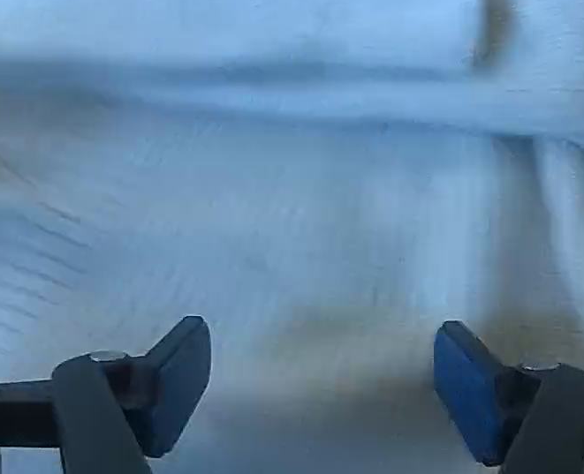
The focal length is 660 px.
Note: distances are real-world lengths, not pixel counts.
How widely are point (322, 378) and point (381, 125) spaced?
0.327ft

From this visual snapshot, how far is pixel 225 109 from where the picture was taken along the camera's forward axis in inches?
9.63

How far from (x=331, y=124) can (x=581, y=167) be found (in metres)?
0.09

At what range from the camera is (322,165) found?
22.2 centimetres

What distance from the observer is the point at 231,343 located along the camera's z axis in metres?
0.18

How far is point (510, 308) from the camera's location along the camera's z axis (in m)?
0.18

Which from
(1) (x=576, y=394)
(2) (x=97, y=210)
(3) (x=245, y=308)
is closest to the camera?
(1) (x=576, y=394)

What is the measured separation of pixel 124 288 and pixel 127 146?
0.214ft

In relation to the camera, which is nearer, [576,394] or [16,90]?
[576,394]

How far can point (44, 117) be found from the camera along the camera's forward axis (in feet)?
0.83

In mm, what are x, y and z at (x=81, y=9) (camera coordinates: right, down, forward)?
(-100, -105, 285)

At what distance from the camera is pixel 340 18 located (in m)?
0.26

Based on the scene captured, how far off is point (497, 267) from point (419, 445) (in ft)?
0.20

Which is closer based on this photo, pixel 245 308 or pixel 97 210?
pixel 245 308

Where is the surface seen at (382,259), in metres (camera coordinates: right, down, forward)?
(0.027, 0.007, 0.194)

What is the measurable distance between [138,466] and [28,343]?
0.434ft

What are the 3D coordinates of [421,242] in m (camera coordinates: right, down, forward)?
(0.039, 0.002, 0.196)

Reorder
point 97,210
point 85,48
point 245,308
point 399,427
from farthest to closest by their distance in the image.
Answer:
point 85,48
point 97,210
point 245,308
point 399,427

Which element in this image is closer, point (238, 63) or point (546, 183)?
point (546, 183)

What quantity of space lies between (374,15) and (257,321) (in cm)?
14.0

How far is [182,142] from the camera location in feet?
0.78

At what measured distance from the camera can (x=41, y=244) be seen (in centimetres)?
21.0

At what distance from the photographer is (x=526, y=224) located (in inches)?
7.66
